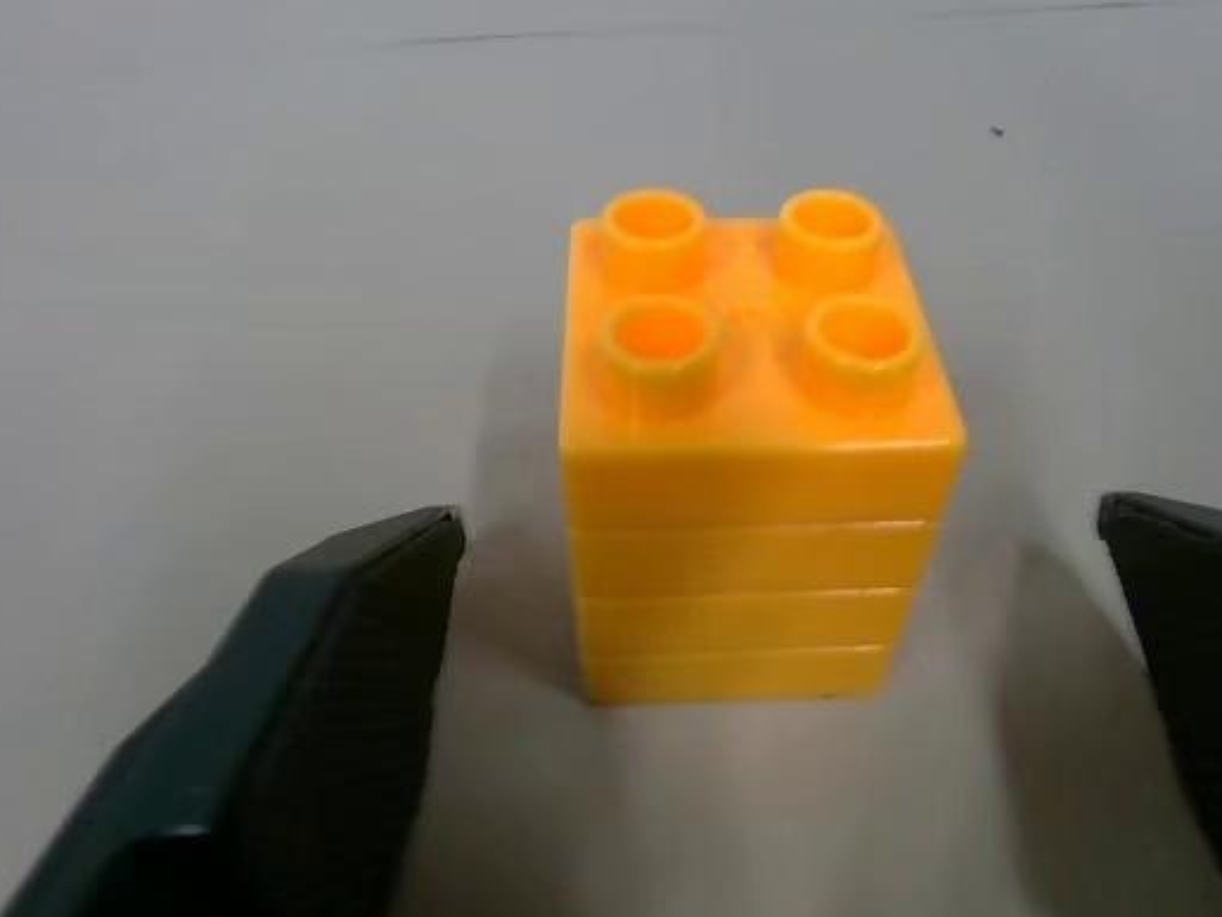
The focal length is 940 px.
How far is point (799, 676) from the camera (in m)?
0.096
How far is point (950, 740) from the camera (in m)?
0.096
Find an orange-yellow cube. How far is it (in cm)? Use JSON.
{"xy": [751, 460], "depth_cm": 7.4}
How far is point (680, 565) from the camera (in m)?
0.082
